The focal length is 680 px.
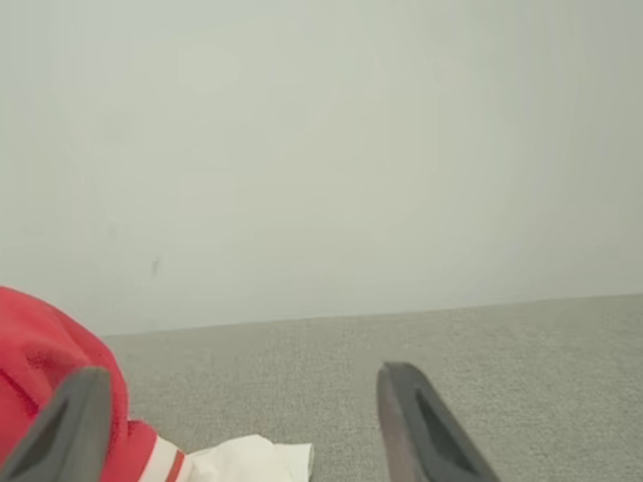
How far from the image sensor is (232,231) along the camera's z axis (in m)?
0.625

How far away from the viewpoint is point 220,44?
58.4 centimetres

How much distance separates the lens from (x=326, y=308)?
2.125 ft

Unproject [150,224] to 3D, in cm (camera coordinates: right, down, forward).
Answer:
(-15.6, -1.5, 62.1)

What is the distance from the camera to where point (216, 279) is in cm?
63.7

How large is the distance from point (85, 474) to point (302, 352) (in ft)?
1.086

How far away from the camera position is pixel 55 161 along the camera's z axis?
601 millimetres

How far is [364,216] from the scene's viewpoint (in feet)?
2.054

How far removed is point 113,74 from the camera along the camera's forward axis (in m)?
0.586

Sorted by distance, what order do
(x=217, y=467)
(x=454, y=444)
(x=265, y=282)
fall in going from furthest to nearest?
(x=265, y=282)
(x=217, y=467)
(x=454, y=444)

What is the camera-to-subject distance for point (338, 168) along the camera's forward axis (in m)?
0.614

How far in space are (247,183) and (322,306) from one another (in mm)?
134

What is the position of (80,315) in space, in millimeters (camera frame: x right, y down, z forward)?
(-233, 70, 639)

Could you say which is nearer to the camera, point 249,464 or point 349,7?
point 249,464

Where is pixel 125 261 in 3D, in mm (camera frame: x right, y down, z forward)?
(-182, 18, 628)

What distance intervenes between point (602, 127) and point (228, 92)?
0.316m

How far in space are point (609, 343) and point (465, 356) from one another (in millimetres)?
88

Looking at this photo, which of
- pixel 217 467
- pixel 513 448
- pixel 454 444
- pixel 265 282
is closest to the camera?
pixel 454 444

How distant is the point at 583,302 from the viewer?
1.609 ft

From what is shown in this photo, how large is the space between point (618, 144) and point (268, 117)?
299 millimetres

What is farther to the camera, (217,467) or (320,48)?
(320,48)

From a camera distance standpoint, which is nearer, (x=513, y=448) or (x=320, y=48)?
(x=513, y=448)

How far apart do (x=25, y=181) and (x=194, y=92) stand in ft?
0.565
